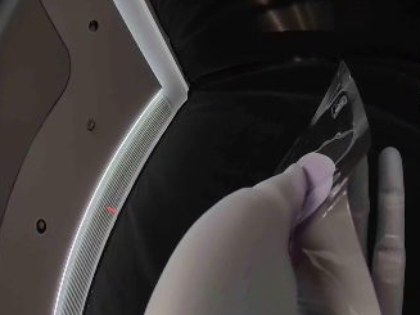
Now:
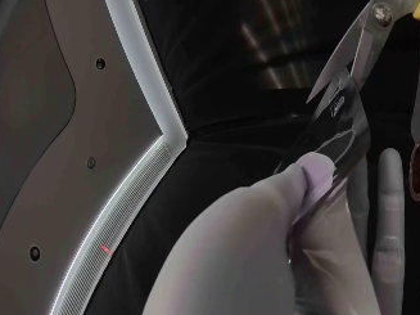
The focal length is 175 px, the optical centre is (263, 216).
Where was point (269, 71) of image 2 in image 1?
[270, 14]
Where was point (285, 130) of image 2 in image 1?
[290, 74]
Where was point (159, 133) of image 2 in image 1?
[159, 86]
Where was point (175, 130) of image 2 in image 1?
[174, 82]
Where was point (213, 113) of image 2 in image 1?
[214, 62]
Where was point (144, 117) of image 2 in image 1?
[142, 73]
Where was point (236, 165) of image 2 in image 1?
[240, 110]
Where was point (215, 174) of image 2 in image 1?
[217, 121]
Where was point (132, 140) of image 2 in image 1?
[132, 98]
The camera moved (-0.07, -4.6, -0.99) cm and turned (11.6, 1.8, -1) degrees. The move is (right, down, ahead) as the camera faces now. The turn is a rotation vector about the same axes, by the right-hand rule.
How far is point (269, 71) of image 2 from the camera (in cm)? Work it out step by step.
Same point in image 1: (270, 14)
Lens distortion: too large to triangulate
Estimated depth ≈ 83.0 cm
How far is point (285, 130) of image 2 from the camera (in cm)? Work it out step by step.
Same point in image 1: (290, 74)
Lens distortion: too large to triangulate
Estimated depth ≈ 99.7 cm
